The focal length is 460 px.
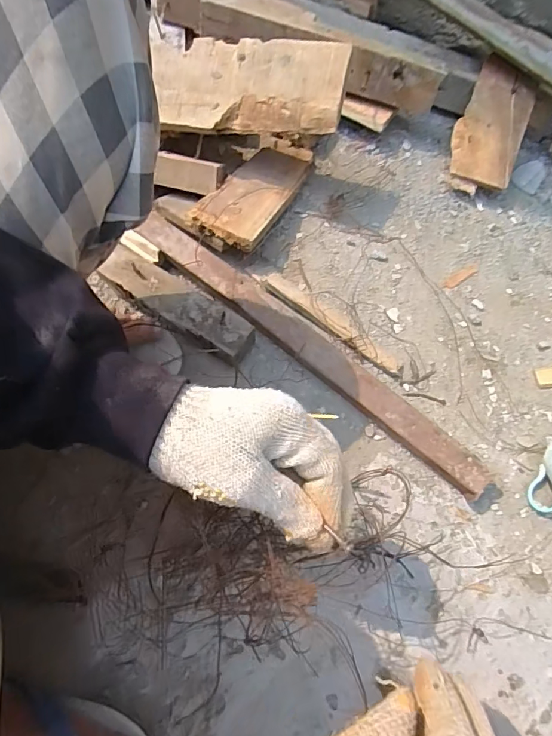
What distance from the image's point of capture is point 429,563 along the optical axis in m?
0.47

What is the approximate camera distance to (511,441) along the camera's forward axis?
52.2 centimetres

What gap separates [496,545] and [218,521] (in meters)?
0.29

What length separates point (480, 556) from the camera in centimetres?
47.3

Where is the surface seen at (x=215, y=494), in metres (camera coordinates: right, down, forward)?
(-0.032, 0.066, 0.238)

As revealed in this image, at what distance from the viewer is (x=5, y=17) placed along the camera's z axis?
0.745 feet

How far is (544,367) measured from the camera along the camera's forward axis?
0.56 m

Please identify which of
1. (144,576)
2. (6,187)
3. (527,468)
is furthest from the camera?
(527,468)

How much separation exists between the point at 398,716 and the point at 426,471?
0.29 meters

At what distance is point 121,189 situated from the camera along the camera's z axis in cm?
29.2

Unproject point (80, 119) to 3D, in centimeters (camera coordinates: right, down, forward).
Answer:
(-10.6, -13.4, 25.2)

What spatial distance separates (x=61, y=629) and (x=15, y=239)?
36.2 centimetres

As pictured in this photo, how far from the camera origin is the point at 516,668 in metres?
0.44

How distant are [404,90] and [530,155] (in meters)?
0.21

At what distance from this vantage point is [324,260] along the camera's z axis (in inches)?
23.71

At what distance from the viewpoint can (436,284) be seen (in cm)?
59.1

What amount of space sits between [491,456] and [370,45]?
20.83 inches

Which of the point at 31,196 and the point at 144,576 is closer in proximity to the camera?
the point at 31,196

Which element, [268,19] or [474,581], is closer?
[474,581]

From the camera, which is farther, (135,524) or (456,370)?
(456,370)

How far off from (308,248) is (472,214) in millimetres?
231

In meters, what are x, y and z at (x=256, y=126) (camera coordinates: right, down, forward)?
(-0.023, -0.286, 0.555)

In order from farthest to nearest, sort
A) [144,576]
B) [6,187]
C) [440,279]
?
[440,279]
[144,576]
[6,187]
